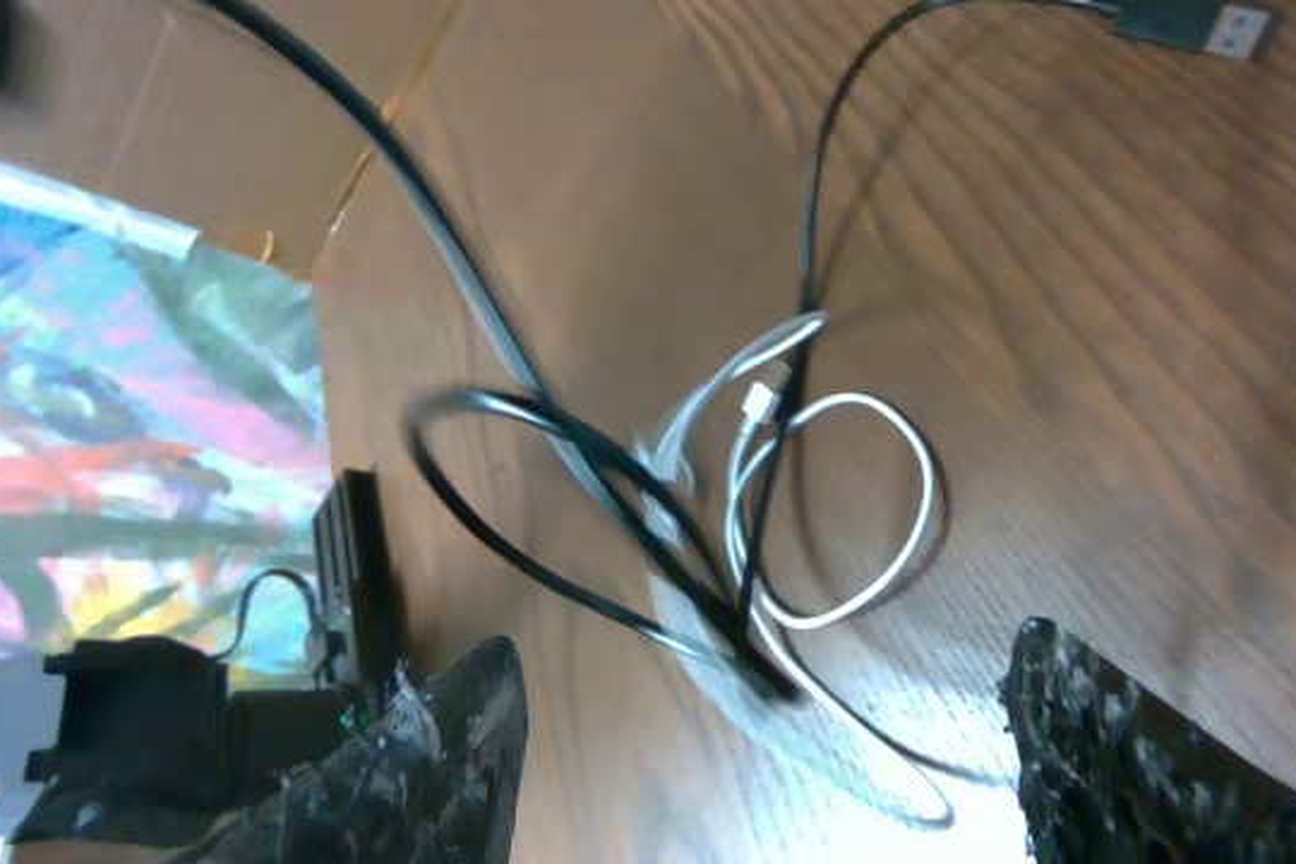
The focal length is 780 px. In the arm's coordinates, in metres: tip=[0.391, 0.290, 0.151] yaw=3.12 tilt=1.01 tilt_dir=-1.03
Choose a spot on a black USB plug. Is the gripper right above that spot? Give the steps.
Black USB plug: pixel (1194, 34)
Where the gripper would land: (1129, 726)
Error right in the picture ≈ 0.054 m
Error up in the picture ≈ 0.196 m
Picture right, in the arm's axes = (cos(yaw), sin(yaw)) = (cos(3.12), sin(3.12)) = (-1.000, 0.022)
Picture up, in the arm's axes = (-sin(yaw), cos(yaw)) = (-0.022, -1.000)
Move = error right × picture right + error up × picture up = 0.054 × (-1.000, 0.022) + 0.196 × (-0.022, -1.000) = (-0.058, -0.195) m
Goal = tip + move = (0.391, 0.290) + (-0.058, -0.195) = (0.333, 0.095) m
Length of the move = √((-0.058)² + (-0.195)²) = 0.203 m
Lined up (within 0.02 m)? 0.203 ≥ 0.02, so no
